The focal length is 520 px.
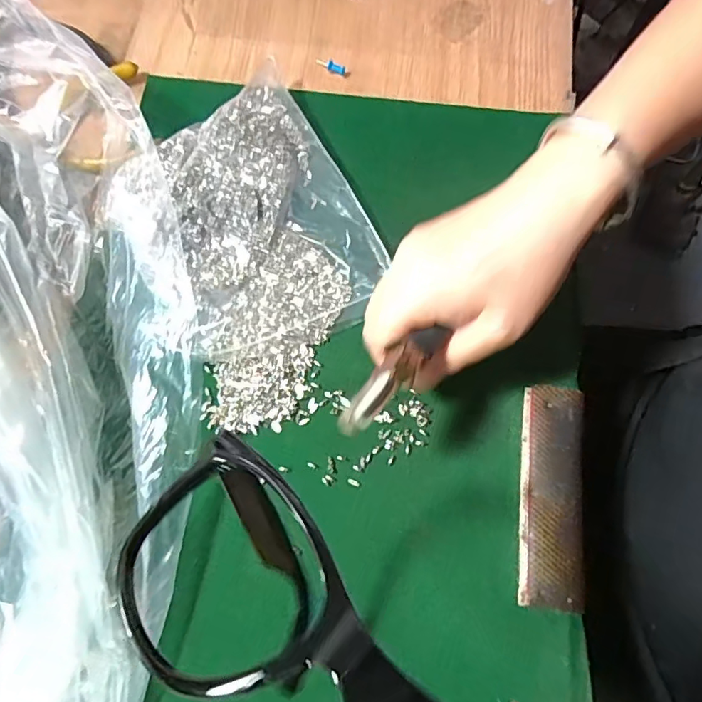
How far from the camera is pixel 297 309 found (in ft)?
1.050

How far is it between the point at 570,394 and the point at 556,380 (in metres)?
0.011

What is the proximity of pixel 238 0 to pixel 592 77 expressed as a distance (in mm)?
1109

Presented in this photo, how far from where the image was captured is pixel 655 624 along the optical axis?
339 millimetres

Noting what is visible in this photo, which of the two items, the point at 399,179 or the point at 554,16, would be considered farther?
the point at 554,16

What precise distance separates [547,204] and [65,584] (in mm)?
294

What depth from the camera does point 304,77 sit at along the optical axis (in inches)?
15.16

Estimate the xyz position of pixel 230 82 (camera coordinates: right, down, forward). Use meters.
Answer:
(-0.089, -0.199, 0.384)

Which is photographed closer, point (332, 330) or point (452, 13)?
point (332, 330)

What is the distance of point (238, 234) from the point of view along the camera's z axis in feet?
1.060

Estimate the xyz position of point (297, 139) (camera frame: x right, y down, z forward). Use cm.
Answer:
(-3.7, -14.6, 35.9)

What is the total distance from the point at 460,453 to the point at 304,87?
11.18 inches

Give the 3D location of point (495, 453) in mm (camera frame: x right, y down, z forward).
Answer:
(82, 58, 297)

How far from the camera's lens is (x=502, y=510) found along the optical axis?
0.288 m

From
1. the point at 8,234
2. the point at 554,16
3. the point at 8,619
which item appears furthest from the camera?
the point at 554,16

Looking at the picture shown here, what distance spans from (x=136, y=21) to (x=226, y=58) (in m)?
0.081

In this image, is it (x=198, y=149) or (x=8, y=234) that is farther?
(x=198, y=149)

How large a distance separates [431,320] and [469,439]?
0.098 meters

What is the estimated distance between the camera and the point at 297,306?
0.320 metres

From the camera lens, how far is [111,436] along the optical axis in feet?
0.990

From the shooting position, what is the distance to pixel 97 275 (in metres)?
0.325

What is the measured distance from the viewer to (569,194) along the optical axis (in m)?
0.222

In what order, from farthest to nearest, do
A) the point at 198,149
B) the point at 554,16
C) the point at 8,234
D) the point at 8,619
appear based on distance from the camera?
the point at 554,16 > the point at 198,149 > the point at 8,234 > the point at 8,619
